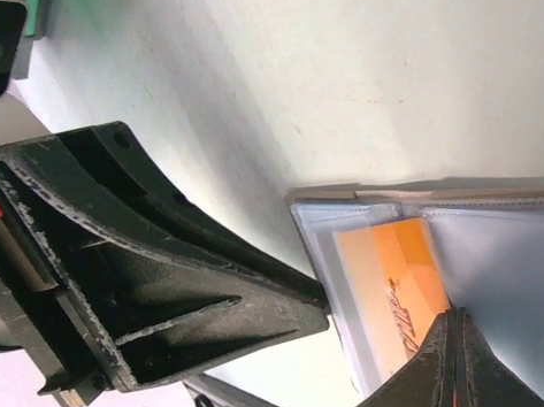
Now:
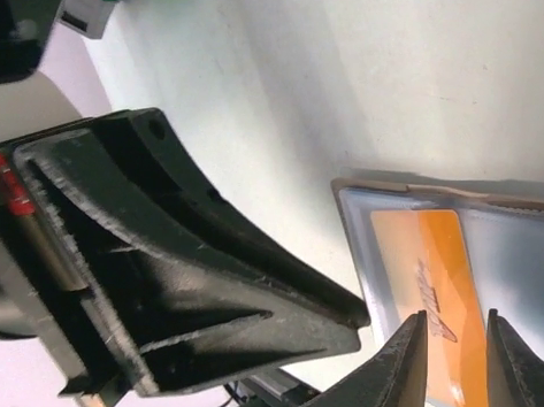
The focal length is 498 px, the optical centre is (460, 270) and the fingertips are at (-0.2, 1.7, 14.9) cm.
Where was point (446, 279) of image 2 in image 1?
[410, 283]
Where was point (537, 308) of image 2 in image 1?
[502, 301]
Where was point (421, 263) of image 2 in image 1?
[381, 269]
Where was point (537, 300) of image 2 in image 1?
[501, 293]
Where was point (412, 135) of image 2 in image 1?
[346, 143]
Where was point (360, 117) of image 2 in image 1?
[293, 131]
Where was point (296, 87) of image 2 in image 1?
[225, 108]
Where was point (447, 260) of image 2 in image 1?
[404, 265]
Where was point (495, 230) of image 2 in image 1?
[451, 226]
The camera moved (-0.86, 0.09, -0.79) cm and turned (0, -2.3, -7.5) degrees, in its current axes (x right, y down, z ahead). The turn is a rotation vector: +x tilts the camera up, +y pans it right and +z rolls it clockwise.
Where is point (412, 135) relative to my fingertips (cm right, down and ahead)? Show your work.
Same point in image 1: (346, 143)
Lens distortion: small
Corrected for the turn = (346, 143) rotated by (0, 2.3, 7.5) degrees = (384, 132)
Shift in x = 384 - 412 = -28 px
Pixels from centre = 384 - 460 = -76 px
Depth = (focal length * move right - pixels from centre * move ahead) / shift = (498 * (-0.86) - (-76) * (-0.79)) / (-28) = (-428.28 - 60.04) / (-28) = -488.32 / (-28) = 17.4 cm
Right of the camera = (x - centre x) * depth / focal length = (412 - 460) * 17.4 / 498 = -1.7 cm
Down from the camera = (y - centre y) * depth / focal length = (135 - 270) * 17.4 / 498 = -4.7 cm
Offset = (right, down, depth) - fingertips = (-1.7, -4.7, 17.4) - (-0.2, 1.7, 14.9) = (-1.5, -6.4, 2.5) cm
Is that point where the fingertips would close? no
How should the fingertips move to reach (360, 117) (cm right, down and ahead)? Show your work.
Same point in image 1: (293, 131)
Lens distortion: small
Corrected for the turn = (293, 131) rotated by (0, 2.3, 7.5) degrees = (334, 114)
Shift in x = 334 - 360 = -26 px
Pixels from centre = 334 - 460 = -126 px
Depth = (focal length * move right - pixels from centre * move ahead) / shift = (498 * (-0.86) - (-126) * (-0.79)) / (-26) = (-428.28 - 99.54) / (-26) = -527.82 / (-26) = 20.3 cm
Right of the camera = (x - centre x) * depth / focal length = (360 - 460) * 20.3 / 498 = -4.1 cm
Down from the camera = (y - centre y) * depth / focal length = (117 - 270) * 20.3 / 498 = -6.2 cm
Offset = (right, down, depth) - fingertips = (-4.1, -6.2, 20.3) - (-0.2, 1.7, 14.9) = (-3.9, -7.9, 5.4) cm
Is that point where the fingertips would close? no
